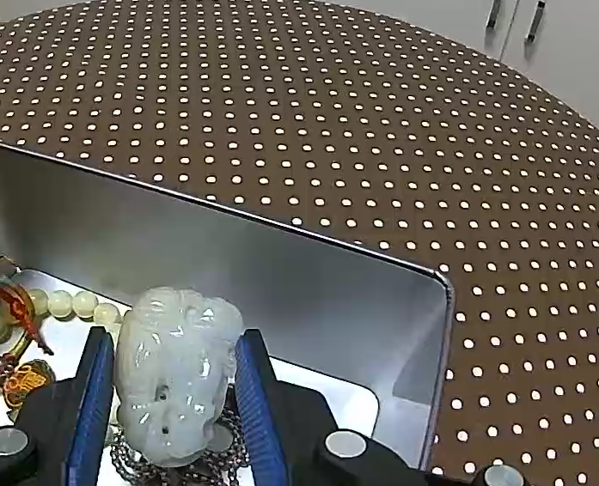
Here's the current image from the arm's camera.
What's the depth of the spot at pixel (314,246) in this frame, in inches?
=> I'd say 5in.
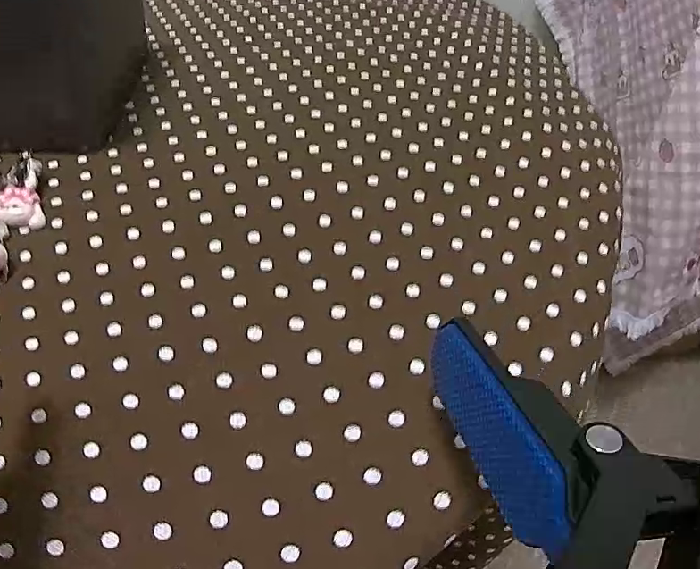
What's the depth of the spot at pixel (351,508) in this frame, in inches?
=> I'd say 5in.
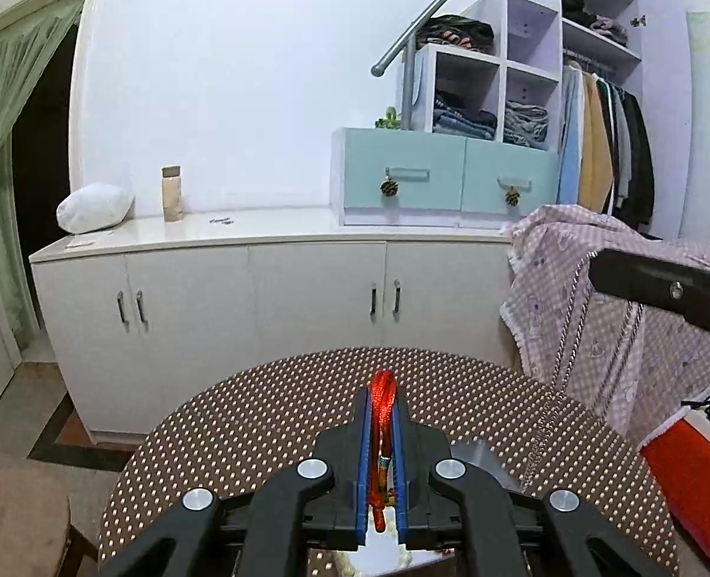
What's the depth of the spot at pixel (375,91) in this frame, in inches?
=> I'd say 49in.
